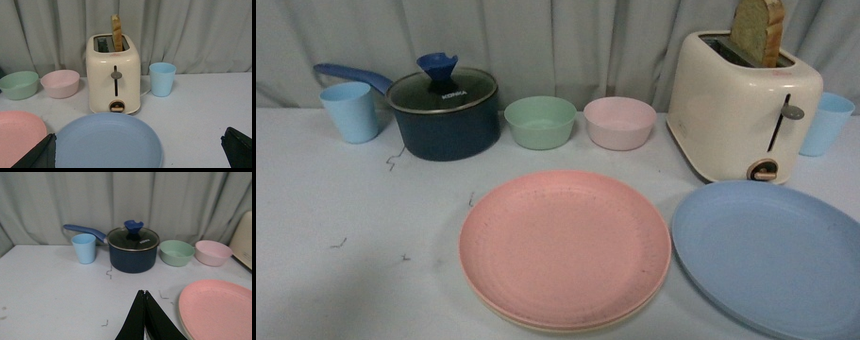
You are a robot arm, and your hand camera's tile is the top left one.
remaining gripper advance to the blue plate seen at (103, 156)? Approx. 21.6 cm.
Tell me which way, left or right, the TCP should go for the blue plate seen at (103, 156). My answer: left.
